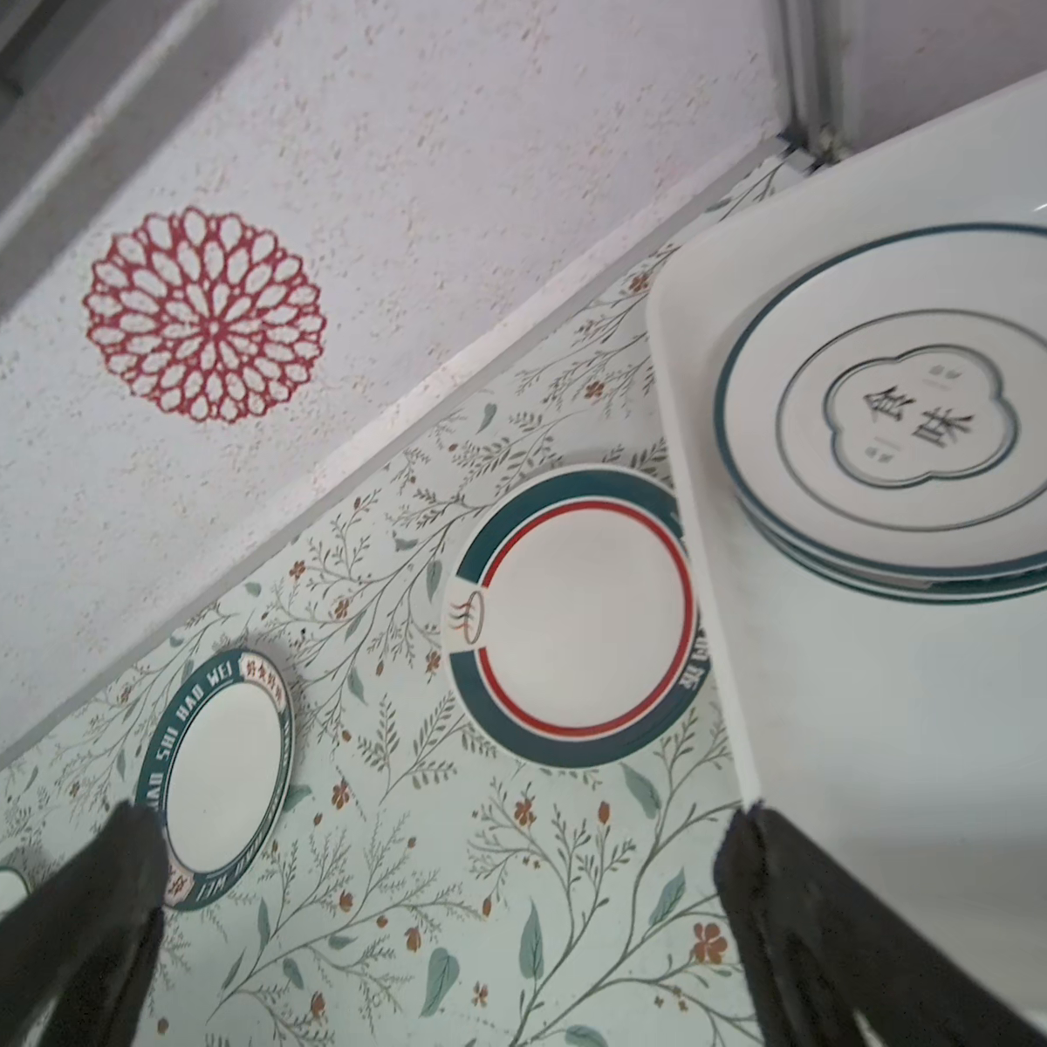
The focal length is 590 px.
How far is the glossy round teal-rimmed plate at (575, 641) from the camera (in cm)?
36.7
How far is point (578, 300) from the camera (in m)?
0.496
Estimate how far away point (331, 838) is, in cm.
40.7
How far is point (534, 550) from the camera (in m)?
0.412
